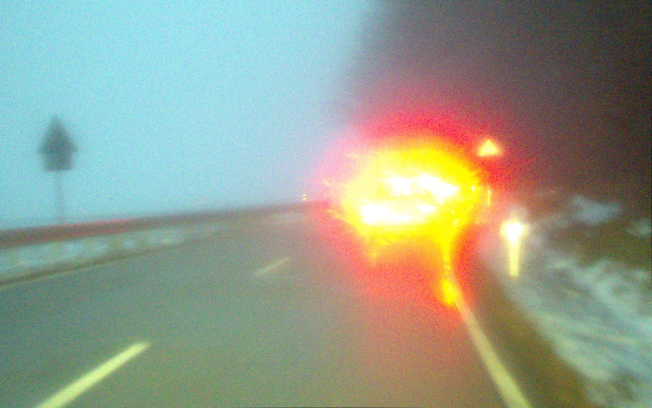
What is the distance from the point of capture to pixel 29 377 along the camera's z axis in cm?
886

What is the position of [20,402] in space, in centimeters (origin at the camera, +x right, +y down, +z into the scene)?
(-205, 136, 788)

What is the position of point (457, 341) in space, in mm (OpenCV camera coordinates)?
(1252, 1311, 10862)

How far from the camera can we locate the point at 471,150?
42.5 metres

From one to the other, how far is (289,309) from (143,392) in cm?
528

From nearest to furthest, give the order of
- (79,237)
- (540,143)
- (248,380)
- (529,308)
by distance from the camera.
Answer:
1. (248,380)
2. (529,308)
3. (79,237)
4. (540,143)

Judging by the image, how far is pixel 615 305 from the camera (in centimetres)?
1571

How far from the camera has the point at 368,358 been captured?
981 cm

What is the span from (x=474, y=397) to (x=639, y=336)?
14.7 feet

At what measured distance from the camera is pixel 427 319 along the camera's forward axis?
482 inches

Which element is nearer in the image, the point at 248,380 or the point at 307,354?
the point at 248,380

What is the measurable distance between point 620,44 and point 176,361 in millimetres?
13333

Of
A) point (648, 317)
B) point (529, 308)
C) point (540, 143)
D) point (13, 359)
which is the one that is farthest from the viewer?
point (540, 143)

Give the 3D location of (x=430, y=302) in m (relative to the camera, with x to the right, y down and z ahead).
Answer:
(1.27, 1.21, 13.80)

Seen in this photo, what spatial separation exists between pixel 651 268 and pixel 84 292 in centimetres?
844

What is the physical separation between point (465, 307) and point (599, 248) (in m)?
8.18

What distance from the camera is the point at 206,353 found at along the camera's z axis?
10.1 m

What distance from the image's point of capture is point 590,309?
14.3 m

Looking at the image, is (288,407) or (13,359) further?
(13,359)

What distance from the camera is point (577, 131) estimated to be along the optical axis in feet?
137

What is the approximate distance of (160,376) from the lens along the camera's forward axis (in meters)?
8.89

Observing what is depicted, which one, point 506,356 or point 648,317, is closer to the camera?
point 506,356

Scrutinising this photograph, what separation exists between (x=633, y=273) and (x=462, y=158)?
2478 centimetres
